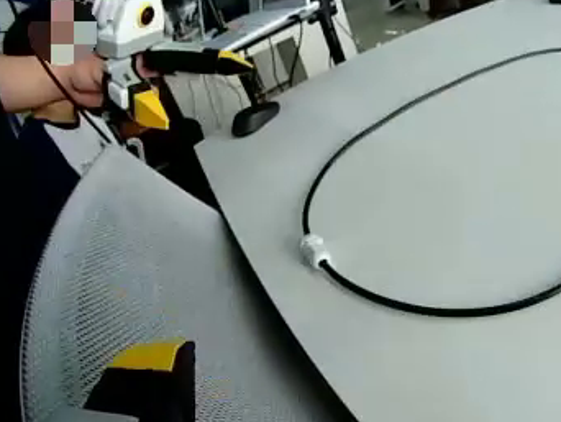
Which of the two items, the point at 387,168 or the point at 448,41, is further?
the point at 448,41

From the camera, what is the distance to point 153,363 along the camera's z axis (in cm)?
9.3

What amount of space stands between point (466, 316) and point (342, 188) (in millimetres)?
205

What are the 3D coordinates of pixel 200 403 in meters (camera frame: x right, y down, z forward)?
(-0.055, 0.114, 0.185)

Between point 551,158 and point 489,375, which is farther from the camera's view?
point 551,158

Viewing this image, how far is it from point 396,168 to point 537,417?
286 millimetres

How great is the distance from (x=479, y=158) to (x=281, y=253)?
0.226 meters

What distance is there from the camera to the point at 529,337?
0.563 ft

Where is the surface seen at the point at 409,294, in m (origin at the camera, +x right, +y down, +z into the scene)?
(0.094, 0.065, 0.243)

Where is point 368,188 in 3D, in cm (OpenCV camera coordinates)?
(9.2, -2.4, 35.7)

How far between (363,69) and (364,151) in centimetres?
31.0

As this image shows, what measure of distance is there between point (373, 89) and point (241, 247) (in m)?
0.354

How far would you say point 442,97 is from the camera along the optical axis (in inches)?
17.23

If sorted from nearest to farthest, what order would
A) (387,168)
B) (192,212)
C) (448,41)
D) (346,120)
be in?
(387,168) < (192,212) < (346,120) < (448,41)

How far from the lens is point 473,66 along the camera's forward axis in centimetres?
47.5

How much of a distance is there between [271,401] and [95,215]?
20.6 cm

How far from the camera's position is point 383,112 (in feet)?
1.544

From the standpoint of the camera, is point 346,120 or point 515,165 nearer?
point 515,165

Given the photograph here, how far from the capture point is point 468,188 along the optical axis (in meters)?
0.292

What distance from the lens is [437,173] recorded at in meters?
0.327

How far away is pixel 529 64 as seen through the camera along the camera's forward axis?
41.2 centimetres

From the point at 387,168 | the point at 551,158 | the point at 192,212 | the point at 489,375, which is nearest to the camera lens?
the point at 489,375

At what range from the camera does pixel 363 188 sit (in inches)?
14.21
